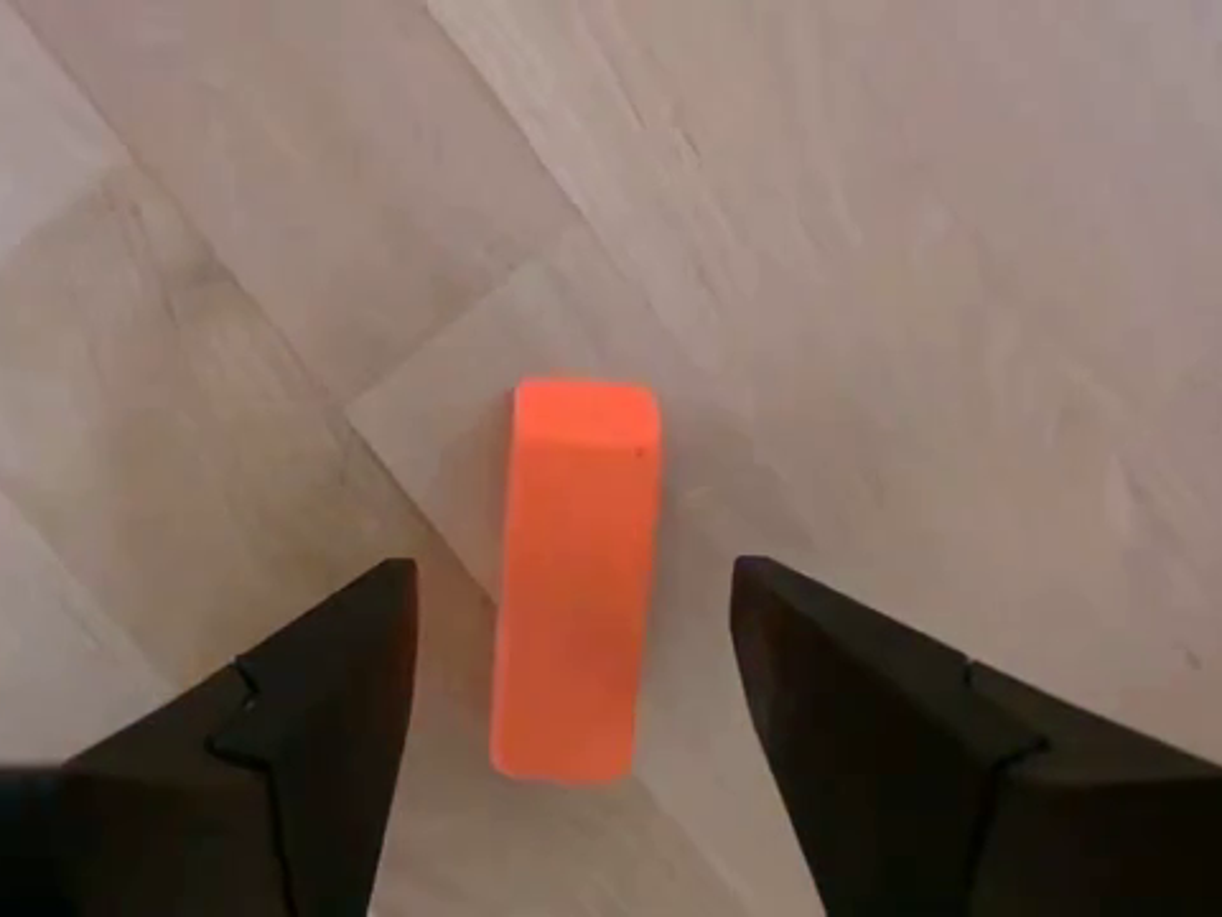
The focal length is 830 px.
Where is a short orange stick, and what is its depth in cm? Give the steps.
Location: (579, 579)
Edge pixels: (556, 780), (592, 381)
Apparent size = √((592 - 556)² + (780 - 381)²) = 401 px
Real size ≈ 5.8 cm
Depth = focal length × real size / apparent size = 830 × 5.8 / 401 = 12.0 cm
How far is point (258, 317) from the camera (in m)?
0.122
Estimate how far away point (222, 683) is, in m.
0.069
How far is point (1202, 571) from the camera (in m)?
0.134
